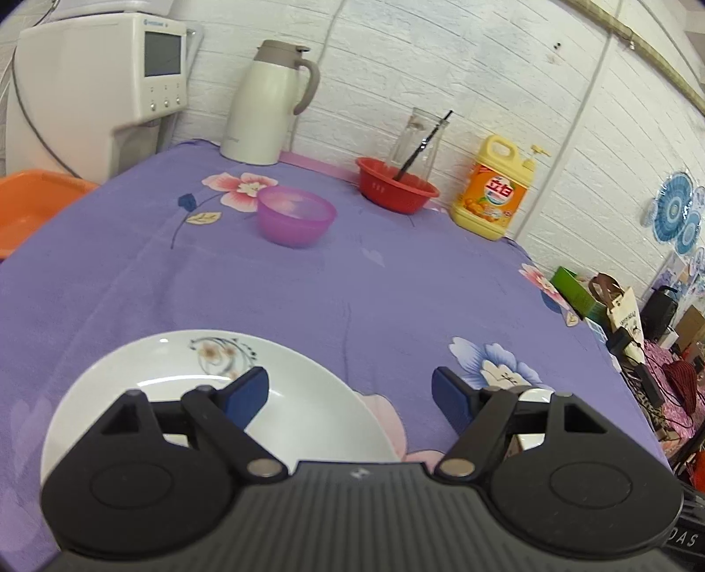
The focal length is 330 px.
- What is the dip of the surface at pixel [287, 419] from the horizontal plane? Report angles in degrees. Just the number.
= 25
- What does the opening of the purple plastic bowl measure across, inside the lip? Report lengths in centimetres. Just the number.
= 9
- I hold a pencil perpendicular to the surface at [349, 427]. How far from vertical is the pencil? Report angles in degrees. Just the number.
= 51
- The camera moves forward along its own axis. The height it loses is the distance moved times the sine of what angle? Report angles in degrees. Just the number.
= 32
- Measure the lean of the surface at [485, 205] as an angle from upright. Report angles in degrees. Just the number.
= 0
